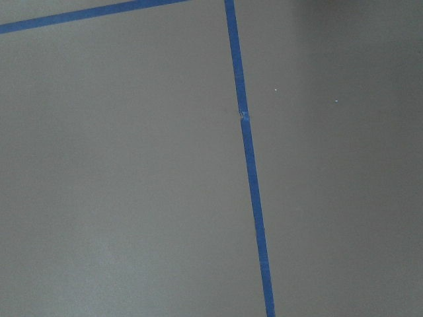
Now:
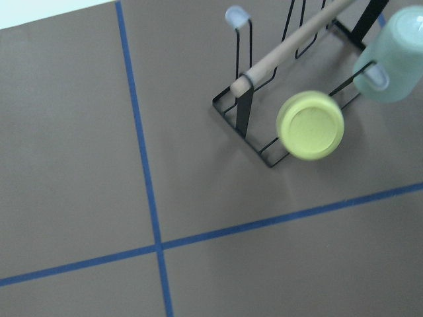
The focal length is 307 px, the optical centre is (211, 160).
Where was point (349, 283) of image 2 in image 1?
out of view
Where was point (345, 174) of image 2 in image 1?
out of view
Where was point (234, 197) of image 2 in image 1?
out of view
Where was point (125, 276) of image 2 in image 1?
[192, 19]
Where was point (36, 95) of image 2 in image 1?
out of view
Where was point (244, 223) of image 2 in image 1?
out of view
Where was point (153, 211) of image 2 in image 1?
out of view
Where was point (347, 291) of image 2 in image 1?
out of view
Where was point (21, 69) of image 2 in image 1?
out of view
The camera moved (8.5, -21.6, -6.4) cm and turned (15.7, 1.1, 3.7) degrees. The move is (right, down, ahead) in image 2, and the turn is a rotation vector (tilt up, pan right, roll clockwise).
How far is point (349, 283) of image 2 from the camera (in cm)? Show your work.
In image 1: out of view, so can't triangulate
Estimated depth: about 41.3 cm
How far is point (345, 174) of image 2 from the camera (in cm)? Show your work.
In image 1: out of view, so can't triangulate
Estimated depth: about 44.3 cm
